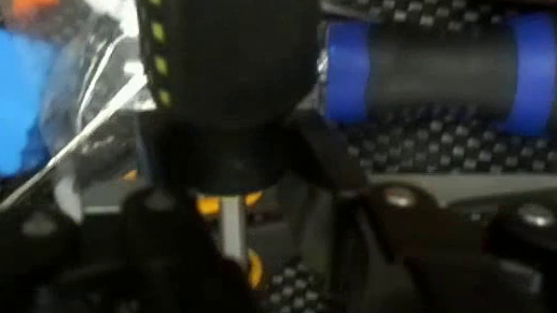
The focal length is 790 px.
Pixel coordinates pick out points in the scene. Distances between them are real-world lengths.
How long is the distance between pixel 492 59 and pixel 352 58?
4.4 cm

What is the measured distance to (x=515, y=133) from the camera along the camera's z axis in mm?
296

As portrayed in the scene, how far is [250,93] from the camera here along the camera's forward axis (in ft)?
0.505

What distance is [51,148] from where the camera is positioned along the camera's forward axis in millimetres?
277

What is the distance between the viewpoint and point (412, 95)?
0.279m

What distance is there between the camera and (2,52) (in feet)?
0.857

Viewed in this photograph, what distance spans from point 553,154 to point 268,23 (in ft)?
0.627

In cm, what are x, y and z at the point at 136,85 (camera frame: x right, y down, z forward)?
(-5.1, -2.6, 27.8)

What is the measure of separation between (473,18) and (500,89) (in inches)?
1.29

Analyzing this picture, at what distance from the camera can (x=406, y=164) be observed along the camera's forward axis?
30.6cm

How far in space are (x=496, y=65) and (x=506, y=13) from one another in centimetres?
2.6

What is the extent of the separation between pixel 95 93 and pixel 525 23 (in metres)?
0.147

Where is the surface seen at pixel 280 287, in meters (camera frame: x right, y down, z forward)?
(0.000, 0.051, 0.313)

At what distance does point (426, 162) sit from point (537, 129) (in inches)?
1.56

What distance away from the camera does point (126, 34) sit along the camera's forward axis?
274 mm

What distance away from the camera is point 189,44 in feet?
0.480

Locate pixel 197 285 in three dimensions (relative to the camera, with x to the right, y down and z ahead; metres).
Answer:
(-0.011, 0.017, 0.106)

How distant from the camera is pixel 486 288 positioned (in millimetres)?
110
